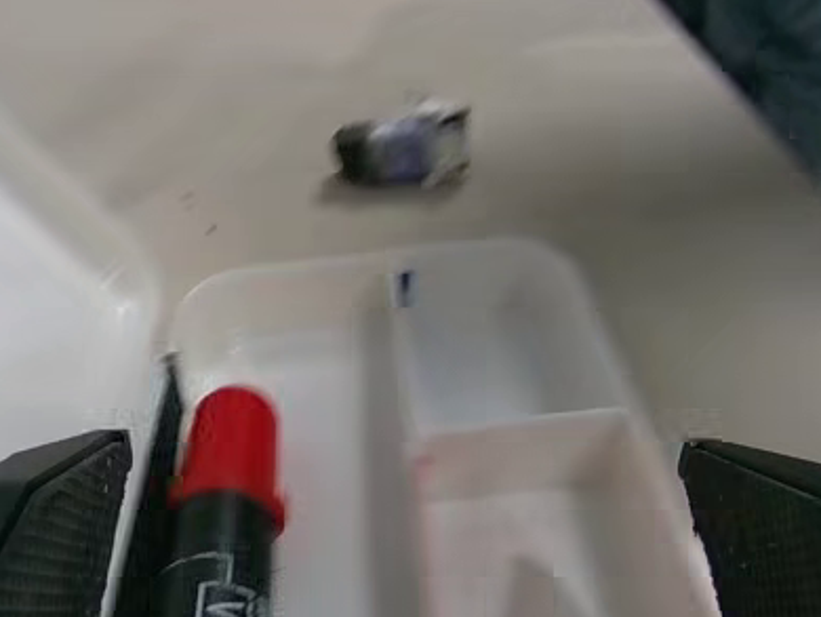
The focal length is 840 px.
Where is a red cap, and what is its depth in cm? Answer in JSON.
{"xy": [228, 453], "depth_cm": 16.3}
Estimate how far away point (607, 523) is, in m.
0.16
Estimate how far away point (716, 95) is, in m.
0.31
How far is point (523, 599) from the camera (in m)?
0.15
